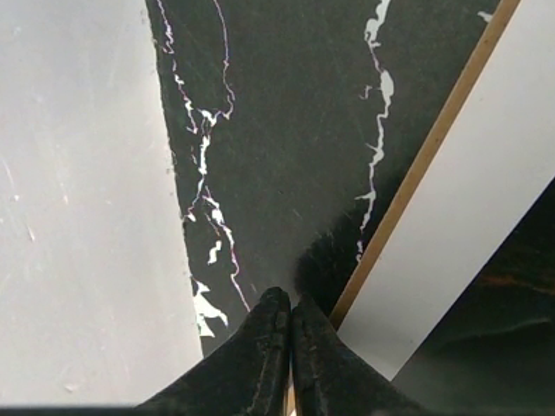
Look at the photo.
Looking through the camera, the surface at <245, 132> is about 13.0 cm away.
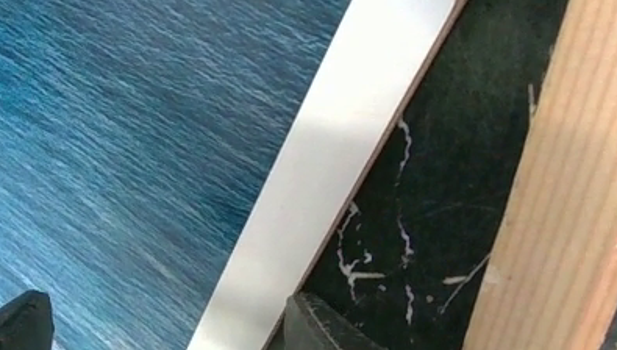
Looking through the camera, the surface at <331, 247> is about 14.6 cm away.
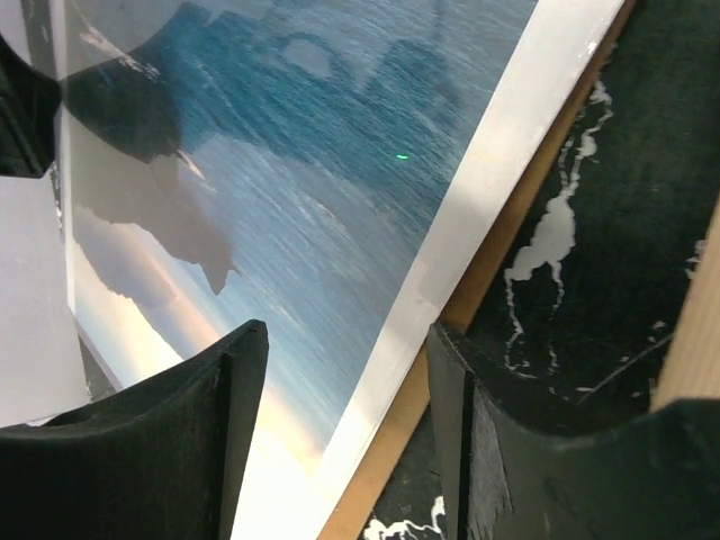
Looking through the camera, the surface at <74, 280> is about 40.2 cm away.
